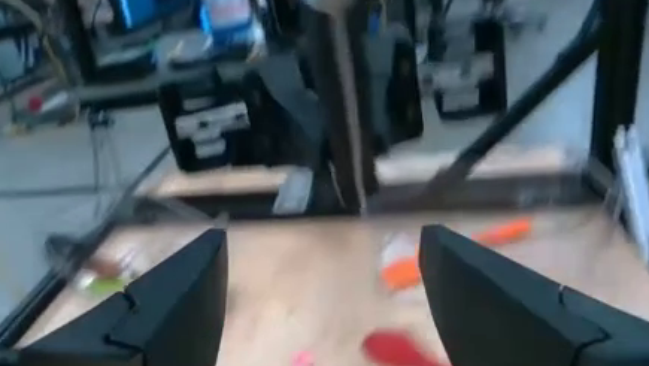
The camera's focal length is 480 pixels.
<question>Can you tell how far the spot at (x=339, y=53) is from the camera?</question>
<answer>Around 5.8 inches</answer>
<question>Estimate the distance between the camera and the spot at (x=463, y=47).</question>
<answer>Around 9.8 inches</answer>
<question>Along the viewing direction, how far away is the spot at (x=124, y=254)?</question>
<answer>Around 27.4 inches</answer>
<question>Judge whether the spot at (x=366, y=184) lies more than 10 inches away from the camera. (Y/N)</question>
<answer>N</answer>
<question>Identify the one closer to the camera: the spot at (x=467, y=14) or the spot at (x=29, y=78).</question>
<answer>The spot at (x=467, y=14)</answer>
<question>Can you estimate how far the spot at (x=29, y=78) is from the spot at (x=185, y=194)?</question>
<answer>Around 181.7 inches</answer>
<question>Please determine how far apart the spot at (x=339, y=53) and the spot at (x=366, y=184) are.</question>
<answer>Around 2.3 inches</answer>
